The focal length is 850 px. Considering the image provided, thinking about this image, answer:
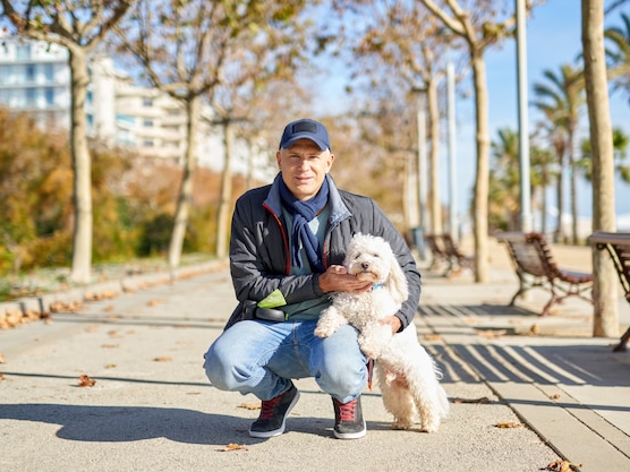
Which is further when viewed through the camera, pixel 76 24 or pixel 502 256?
pixel 502 256

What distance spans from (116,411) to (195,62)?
1968cm

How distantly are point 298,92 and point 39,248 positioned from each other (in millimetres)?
23307

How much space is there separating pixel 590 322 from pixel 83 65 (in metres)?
10.2

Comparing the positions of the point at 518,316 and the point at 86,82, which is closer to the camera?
the point at 518,316

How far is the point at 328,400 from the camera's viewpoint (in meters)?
6.09

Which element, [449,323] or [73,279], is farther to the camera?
[73,279]

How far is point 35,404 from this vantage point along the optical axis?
19.4 ft

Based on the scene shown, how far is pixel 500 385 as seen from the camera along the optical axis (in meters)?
6.45

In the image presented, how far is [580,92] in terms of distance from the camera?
5538cm

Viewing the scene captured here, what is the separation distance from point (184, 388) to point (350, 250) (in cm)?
256

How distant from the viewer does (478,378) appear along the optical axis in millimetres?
6865

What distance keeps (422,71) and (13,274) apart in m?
16.9

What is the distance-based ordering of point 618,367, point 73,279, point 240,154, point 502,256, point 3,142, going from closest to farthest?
point 618,367
point 73,279
point 3,142
point 502,256
point 240,154

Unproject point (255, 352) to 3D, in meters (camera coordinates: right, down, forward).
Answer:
(-0.33, 0.64, 4.70)

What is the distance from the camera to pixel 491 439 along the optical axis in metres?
4.88

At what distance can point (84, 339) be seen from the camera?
949 cm

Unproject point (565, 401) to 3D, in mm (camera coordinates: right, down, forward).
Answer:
(1690, 1114, 5757)

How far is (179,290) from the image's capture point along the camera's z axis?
17005 millimetres

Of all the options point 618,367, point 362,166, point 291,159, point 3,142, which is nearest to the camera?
point 291,159

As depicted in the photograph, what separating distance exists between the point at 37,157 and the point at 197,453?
18.6m

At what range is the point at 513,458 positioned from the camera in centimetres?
445

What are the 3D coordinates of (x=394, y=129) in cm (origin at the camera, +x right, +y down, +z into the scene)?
(443, -591, 4736)
